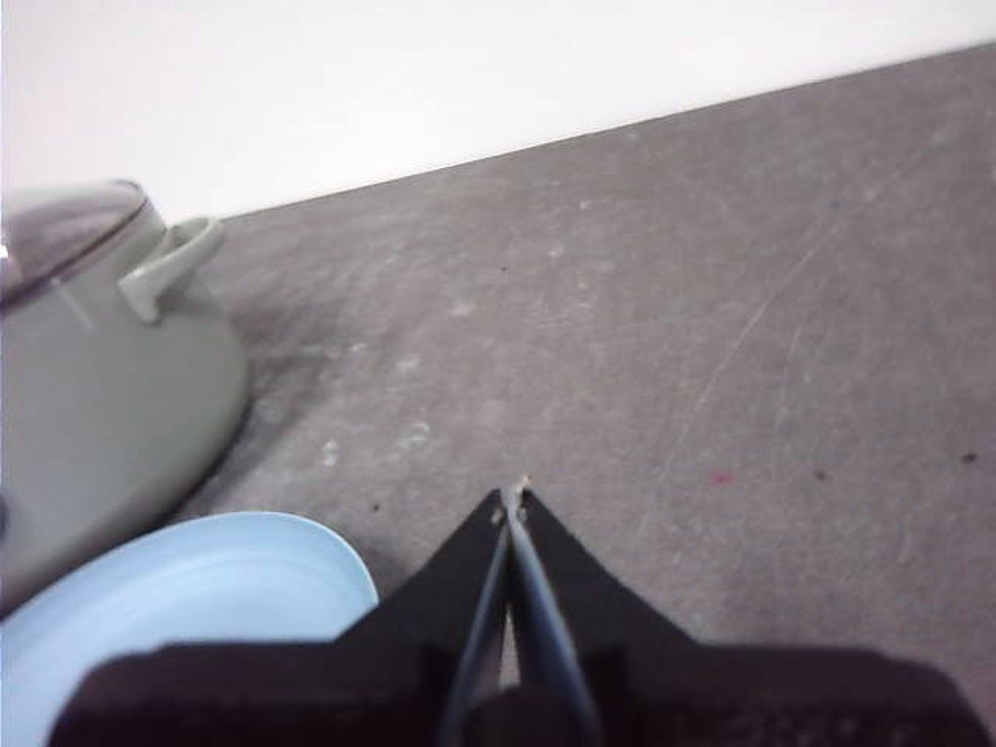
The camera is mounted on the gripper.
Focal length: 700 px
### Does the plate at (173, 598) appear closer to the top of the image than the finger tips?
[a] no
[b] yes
[a]

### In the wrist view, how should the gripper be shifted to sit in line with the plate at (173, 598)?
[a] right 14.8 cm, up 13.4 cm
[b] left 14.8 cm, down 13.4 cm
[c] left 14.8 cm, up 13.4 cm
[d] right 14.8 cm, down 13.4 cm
[b]

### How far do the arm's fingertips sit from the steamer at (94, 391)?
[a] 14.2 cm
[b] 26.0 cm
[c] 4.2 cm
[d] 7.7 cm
[b]

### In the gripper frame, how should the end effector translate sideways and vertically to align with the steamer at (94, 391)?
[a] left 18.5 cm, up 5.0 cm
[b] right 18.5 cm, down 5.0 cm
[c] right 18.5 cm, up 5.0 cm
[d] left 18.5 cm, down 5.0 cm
[d]

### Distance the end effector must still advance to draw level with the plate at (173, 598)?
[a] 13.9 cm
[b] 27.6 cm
[a]

